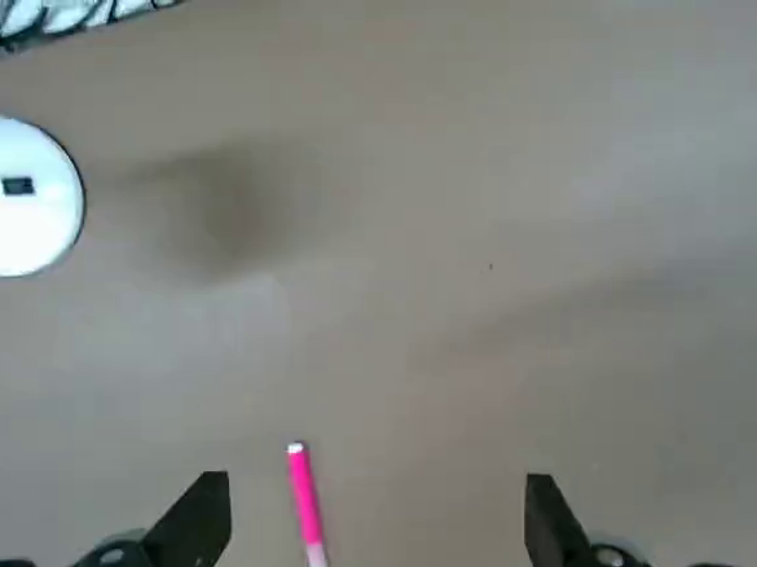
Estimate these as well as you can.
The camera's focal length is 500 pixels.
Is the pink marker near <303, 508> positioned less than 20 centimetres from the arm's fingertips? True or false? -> false
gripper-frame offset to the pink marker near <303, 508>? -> left 9.6 centimetres, down 17.0 centimetres, forward 30.0 centimetres
